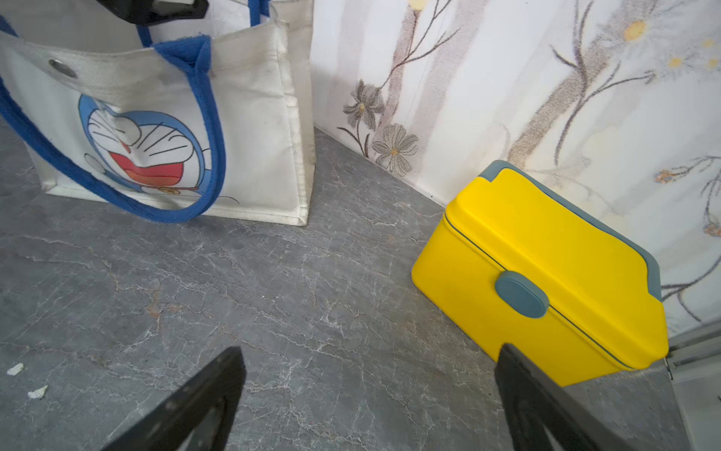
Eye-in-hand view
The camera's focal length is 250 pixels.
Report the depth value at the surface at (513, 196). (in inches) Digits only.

11.6

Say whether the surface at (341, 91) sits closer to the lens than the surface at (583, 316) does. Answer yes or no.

No

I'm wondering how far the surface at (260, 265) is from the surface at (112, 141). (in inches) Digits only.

7.3

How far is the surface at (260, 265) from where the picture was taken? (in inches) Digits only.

12.8

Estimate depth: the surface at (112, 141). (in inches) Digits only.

9.6

